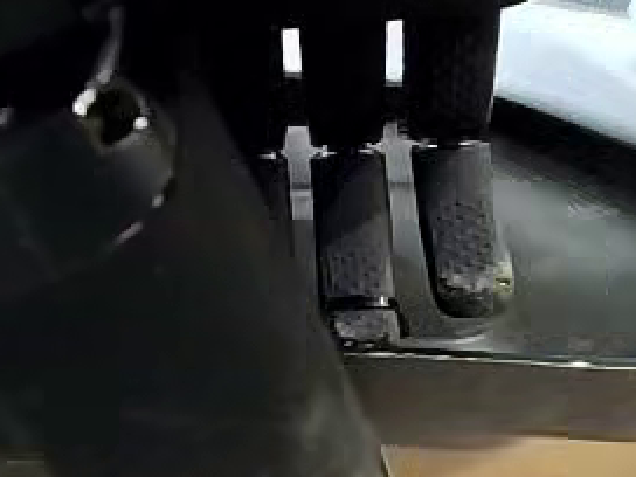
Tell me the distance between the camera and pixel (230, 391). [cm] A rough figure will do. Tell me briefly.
About 8 cm from the camera.
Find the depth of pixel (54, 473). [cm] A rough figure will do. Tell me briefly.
Roughly 8 cm from the viewpoint.
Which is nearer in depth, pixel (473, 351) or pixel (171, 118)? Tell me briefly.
pixel (171, 118)
